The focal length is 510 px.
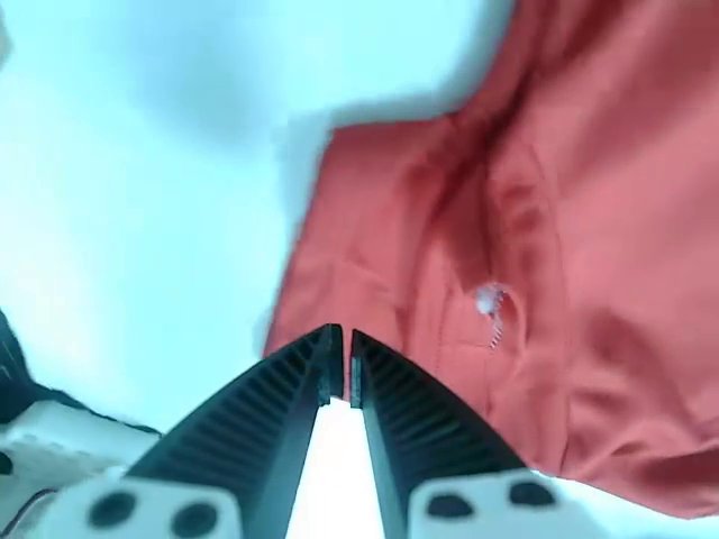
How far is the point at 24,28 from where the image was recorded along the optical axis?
0.461 ft

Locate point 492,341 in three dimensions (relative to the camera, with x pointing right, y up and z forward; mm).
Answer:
(43, -26, 181)

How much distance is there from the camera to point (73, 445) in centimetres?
20.7

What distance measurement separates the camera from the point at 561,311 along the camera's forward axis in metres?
0.17

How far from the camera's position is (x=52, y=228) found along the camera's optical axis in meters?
0.17

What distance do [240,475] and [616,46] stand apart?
0.436 feet

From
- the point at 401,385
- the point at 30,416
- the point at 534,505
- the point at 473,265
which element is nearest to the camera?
the point at 534,505

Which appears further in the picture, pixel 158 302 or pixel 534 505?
pixel 158 302

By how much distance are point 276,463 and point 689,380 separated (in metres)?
0.16

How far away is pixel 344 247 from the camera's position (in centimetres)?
16.8

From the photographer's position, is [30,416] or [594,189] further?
[30,416]

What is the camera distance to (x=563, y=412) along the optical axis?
0.19 meters

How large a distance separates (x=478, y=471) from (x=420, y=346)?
0.10 m

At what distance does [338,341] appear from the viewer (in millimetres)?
131

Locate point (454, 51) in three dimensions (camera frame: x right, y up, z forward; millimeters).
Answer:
(22, 58, 135)

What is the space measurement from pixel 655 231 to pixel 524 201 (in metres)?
0.04

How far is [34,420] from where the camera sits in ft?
0.68

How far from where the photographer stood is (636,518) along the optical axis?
8.88 inches

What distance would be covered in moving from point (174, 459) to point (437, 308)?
107 millimetres

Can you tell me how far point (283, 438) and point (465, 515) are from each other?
3.6 cm

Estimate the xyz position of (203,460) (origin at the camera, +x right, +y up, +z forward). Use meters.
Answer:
(-0.028, -0.032, 0.086)

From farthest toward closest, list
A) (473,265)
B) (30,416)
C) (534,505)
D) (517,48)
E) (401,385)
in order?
(30,416) > (473,265) > (517,48) > (401,385) > (534,505)

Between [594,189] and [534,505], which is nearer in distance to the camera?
[534,505]
